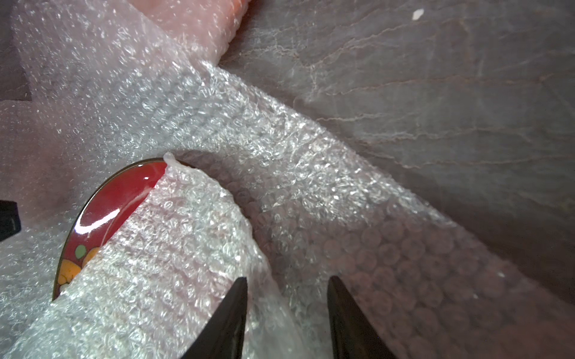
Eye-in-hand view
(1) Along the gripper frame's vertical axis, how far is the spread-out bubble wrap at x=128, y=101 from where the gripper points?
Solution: 6.2 centimetres up
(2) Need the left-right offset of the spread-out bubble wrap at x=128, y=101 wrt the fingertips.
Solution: 14.5 centimetres to the left
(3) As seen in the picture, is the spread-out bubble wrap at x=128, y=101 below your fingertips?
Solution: no
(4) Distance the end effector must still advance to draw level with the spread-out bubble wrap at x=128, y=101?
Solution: about 13.1 centimetres
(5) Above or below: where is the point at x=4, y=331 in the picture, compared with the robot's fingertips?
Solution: below
